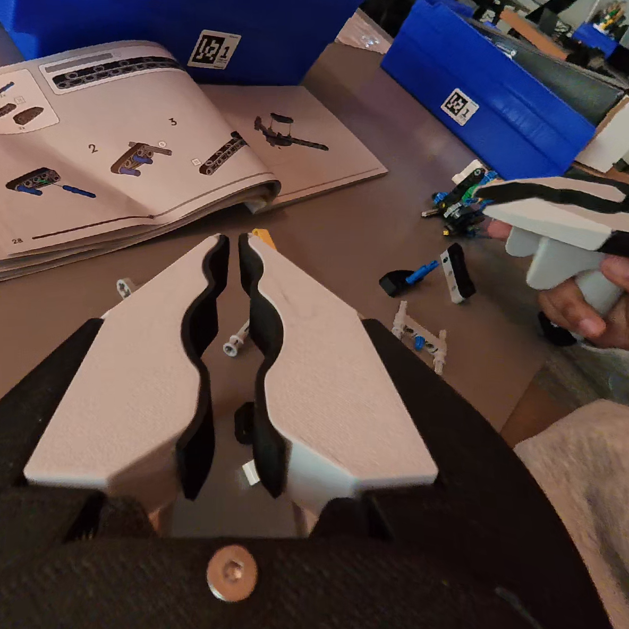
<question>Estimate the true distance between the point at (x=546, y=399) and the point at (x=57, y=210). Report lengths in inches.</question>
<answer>13.4 inches</answer>
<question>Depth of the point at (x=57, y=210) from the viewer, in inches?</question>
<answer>6.8 inches</answer>
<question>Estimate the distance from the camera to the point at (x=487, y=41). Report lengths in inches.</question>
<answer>21.3 inches</answer>
